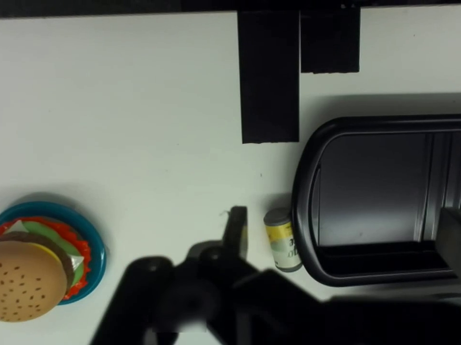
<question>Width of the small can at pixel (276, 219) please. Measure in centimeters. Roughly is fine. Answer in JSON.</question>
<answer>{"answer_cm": 2}</answer>
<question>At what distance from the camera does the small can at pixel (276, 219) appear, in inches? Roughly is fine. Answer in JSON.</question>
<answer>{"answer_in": 12}</answer>
